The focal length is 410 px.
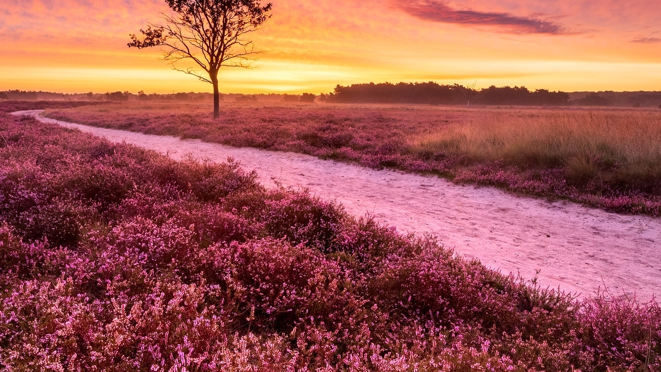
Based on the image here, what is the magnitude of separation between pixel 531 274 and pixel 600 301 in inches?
49.3

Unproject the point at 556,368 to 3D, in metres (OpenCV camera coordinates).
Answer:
(1.86, 1.51, 3.37)

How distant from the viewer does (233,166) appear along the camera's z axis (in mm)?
10040

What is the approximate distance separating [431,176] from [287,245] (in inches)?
362

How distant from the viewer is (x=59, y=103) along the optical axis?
2876 inches

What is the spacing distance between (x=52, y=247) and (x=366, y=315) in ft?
13.7

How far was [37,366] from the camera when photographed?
226 centimetres

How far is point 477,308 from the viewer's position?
4.22 m

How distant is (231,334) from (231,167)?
684cm

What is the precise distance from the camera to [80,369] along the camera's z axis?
2.32 metres

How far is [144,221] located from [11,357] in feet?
10.5

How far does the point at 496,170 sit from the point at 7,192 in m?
12.2

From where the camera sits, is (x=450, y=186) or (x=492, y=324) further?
(x=450, y=186)

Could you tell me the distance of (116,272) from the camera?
401 centimetres

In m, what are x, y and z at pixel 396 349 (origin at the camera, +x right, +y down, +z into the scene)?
(0.53, 1.33, 3.27)

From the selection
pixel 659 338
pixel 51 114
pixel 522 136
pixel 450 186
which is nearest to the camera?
pixel 659 338

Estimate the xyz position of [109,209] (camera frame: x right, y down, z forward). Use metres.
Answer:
(-3.71, 0.41, 6.74)

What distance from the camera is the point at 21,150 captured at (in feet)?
37.5

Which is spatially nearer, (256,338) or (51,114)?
(256,338)

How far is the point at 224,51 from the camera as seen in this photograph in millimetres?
36322

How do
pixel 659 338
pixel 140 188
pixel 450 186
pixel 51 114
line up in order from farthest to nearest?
pixel 51 114 > pixel 450 186 > pixel 140 188 > pixel 659 338

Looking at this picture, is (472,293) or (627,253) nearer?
(472,293)

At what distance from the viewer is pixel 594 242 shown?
7240 mm
